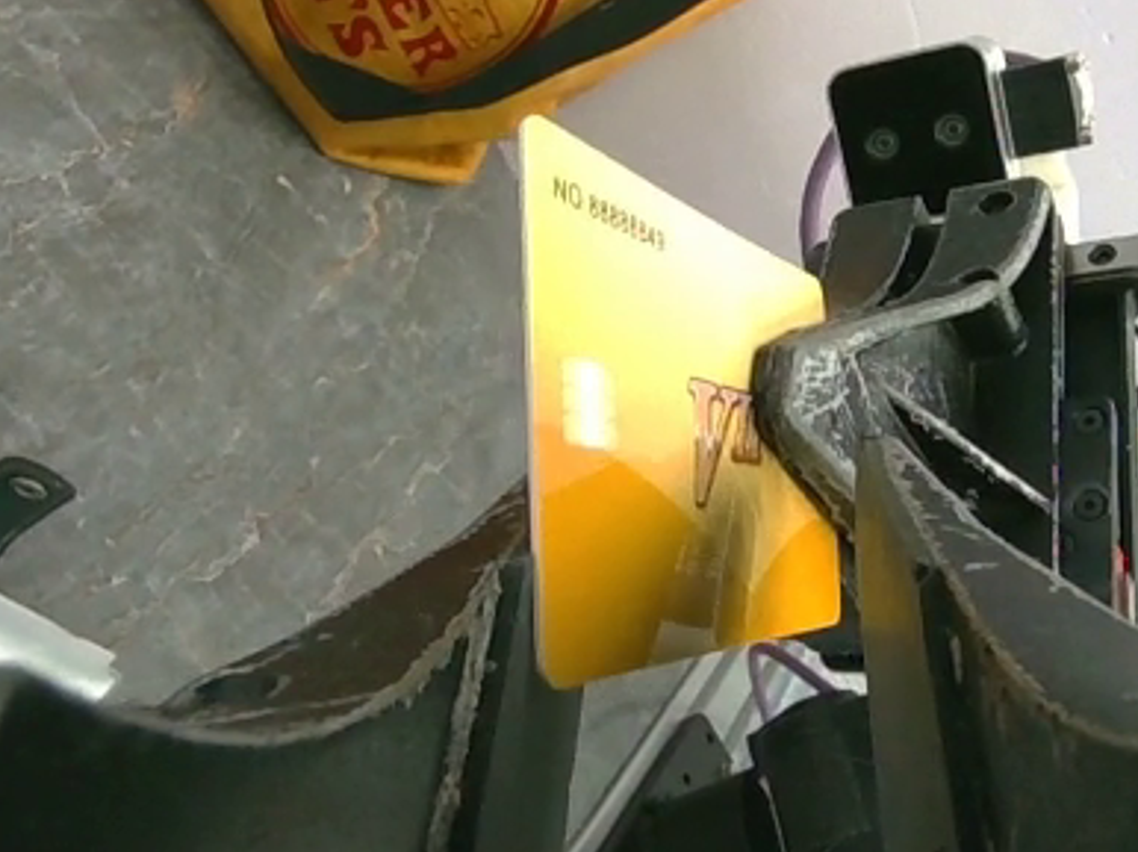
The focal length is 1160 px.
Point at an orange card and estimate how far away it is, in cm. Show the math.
Pixel: (679, 549)
Edge pixels: (666, 194), (690, 657)
Size in pixels = √((690 - 666)² + (657 - 194)²) = 464 px
True size ≈ 5.3 cm
Depth = focal length × true size / size in pixels = 1160 × 5.3 / 464 = 13.2 cm
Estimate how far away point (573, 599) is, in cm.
10.9
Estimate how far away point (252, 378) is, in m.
0.47
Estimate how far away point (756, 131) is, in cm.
76.0
